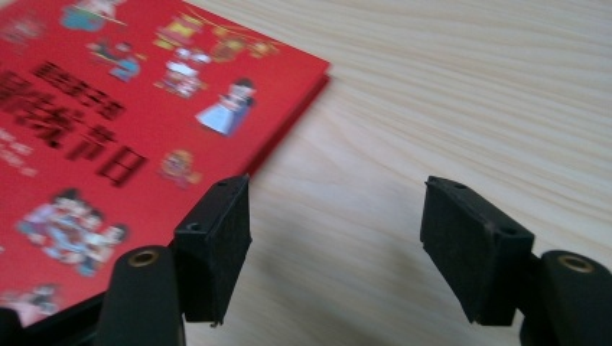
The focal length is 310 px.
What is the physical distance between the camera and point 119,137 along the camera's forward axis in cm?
12.6

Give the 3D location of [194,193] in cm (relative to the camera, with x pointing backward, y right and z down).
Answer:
(-11.4, -4.0, 0.8)

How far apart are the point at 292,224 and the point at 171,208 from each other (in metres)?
0.044

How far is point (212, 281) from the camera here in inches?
2.49

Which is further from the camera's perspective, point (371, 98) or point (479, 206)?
point (371, 98)

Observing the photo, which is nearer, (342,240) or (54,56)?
(342,240)

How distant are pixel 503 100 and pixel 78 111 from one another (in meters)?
0.191

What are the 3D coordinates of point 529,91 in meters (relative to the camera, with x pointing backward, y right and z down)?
(-0.150, 0.108, -0.039)

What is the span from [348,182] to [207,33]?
0.103 metres

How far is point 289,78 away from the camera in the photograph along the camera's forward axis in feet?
0.461

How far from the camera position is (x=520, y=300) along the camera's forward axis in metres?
0.065

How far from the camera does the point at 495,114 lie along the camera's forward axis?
0.472ft

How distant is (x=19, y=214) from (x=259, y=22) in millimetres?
142

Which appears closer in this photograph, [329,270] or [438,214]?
[438,214]

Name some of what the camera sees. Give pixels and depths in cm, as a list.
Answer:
- cover (123, 121): 12.9 cm

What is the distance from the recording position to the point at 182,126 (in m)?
0.128

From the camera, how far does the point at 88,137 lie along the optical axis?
0.412 feet

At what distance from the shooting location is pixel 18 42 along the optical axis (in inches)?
6.08
